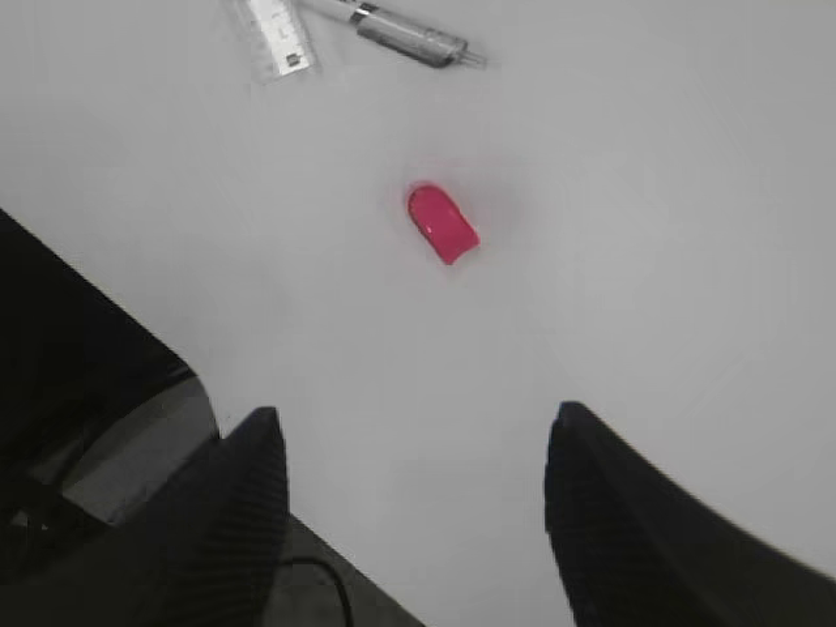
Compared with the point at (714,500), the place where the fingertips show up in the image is higher.
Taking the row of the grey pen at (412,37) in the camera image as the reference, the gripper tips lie below it.
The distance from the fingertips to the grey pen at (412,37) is 21.6 centimeters.
